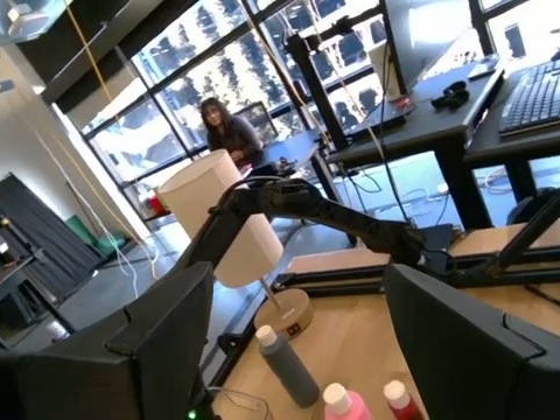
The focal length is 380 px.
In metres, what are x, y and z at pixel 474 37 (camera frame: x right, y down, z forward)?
(1.466, -1.302, 2.912)

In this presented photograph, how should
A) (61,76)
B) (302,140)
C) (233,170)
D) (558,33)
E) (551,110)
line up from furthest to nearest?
(61,76)
(558,33)
(302,140)
(551,110)
(233,170)

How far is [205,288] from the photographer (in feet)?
0.311

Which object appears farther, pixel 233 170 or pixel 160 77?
pixel 160 77

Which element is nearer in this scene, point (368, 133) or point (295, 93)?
point (368, 133)

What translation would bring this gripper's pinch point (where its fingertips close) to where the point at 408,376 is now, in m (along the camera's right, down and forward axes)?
(0.200, 0.246, 0.498)

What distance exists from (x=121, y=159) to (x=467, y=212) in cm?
484.0

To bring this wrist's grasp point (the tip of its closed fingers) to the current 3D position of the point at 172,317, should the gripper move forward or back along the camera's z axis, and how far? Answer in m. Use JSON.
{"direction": "back", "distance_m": 0.037}

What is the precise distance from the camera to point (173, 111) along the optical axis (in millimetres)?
4350

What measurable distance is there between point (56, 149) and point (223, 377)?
527.3 cm

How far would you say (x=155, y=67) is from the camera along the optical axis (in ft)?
13.522

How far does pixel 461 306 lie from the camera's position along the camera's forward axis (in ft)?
0.258

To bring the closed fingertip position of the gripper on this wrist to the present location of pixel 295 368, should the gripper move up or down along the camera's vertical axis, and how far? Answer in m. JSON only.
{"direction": "down", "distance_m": 0.242}

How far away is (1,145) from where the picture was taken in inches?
182.99

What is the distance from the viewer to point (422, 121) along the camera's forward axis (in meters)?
1.132

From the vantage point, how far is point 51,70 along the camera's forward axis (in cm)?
462.3

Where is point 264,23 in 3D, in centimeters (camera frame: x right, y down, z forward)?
(-14.6, -167.0, 339.1)

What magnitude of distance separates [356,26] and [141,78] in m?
3.716

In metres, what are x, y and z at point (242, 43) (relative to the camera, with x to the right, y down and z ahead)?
(-0.366, -1.585, 3.593)

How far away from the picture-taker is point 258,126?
132.94 inches

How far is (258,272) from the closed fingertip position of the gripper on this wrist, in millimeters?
663

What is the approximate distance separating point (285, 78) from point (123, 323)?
3.608 metres

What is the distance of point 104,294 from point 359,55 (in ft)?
11.976

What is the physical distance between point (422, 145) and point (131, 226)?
4.956 meters

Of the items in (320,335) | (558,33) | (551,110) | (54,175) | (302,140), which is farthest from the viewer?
(54,175)

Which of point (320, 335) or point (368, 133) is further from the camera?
point (368, 133)

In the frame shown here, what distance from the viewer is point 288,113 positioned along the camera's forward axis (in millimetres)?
3759
